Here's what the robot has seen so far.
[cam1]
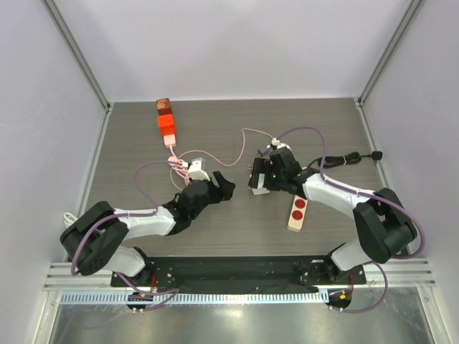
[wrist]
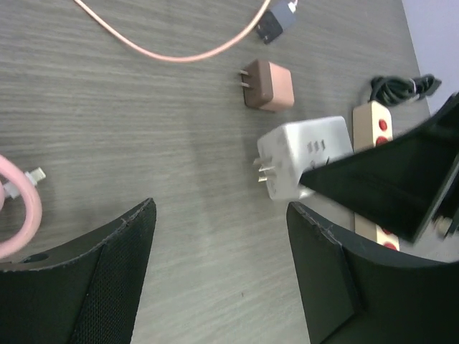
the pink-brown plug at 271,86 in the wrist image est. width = 5 cm
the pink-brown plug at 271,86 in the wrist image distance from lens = 26 cm
